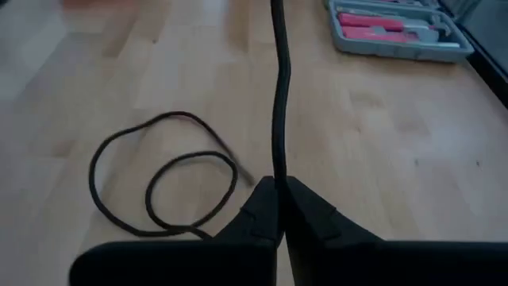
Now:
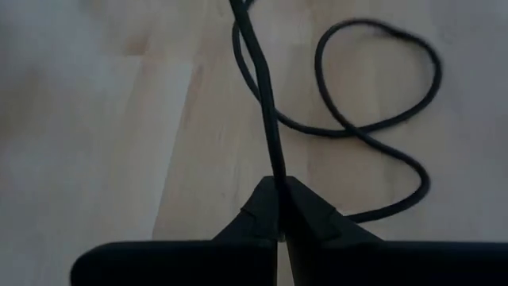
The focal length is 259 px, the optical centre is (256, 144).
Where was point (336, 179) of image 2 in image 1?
hidden
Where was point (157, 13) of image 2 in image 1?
[84, 121]
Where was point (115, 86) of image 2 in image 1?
[35, 185]
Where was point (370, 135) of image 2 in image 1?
hidden
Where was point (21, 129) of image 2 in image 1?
out of view
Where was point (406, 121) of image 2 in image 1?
hidden
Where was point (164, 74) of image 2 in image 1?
[84, 175]
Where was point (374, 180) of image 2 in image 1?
hidden
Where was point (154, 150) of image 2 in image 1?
[65, 244]
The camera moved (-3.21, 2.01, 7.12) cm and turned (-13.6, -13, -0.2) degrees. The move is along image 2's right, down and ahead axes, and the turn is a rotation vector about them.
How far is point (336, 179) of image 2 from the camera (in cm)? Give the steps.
Same point in image 1: hidden, so can't triangulate
Depth ≈ 14.1 cm
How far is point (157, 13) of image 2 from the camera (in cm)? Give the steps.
Same point in image 1: (84, 121)
Lens distortion: small
Corrected for the turn = (84, 121) rotated by (13.6, 13, 0.2) degrees = (153, 62)
Shift in y = 62 - 13 = 49 px
Pixels from centre = 62 - 144 = -82 px
Depth = (focal length × move down - pixels from centre × move ahead) / shift = (259 × 2.01 - (-82) × 7.12) / 49 = (520.59 - (-583.84)) / 49 = 1104.43 / 49 = 22.5 cm
